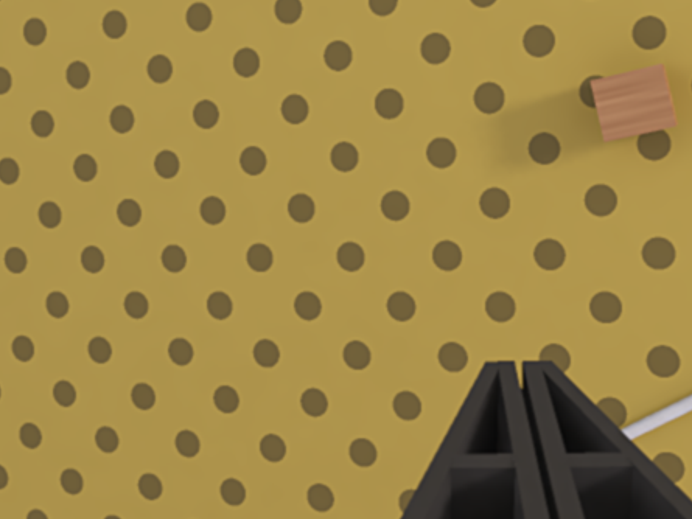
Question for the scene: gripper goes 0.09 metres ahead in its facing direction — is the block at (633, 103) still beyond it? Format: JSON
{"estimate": true}

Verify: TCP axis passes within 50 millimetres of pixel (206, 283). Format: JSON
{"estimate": false}

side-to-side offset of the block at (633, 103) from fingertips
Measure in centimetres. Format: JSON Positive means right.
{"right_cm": 5}

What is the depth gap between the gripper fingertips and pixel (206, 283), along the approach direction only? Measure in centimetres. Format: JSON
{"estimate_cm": 23}

